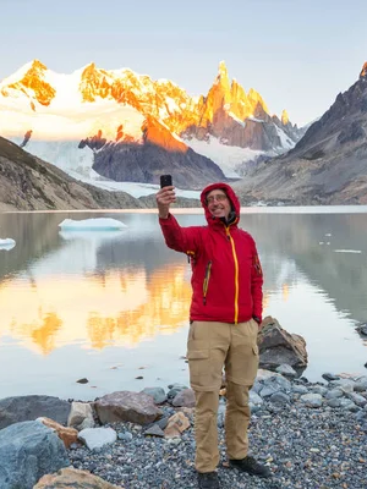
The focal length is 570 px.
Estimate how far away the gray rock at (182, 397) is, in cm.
828.9
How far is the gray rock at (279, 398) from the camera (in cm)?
820.7
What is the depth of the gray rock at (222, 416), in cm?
757.8
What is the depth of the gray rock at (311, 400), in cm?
818.4
